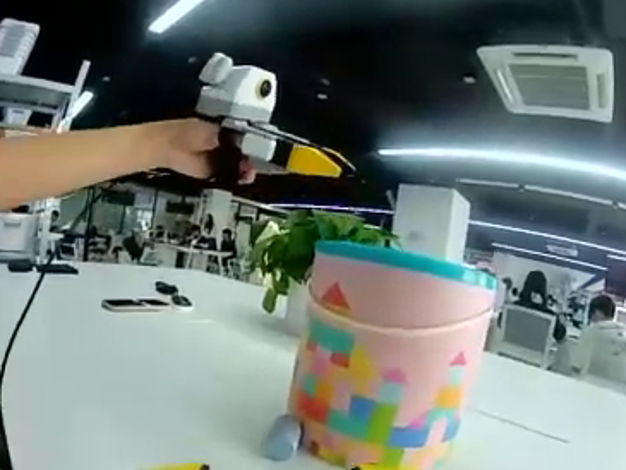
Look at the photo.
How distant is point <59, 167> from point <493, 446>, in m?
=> 0.61
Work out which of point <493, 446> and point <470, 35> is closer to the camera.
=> point <493, 446>
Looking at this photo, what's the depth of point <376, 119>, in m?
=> 3.96
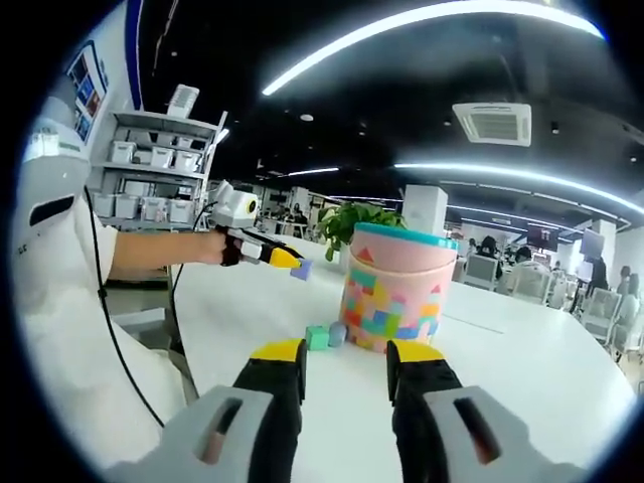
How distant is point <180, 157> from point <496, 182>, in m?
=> 5.83
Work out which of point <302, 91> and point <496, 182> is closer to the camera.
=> point <302, 91>
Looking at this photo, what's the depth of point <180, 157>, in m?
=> 1.68
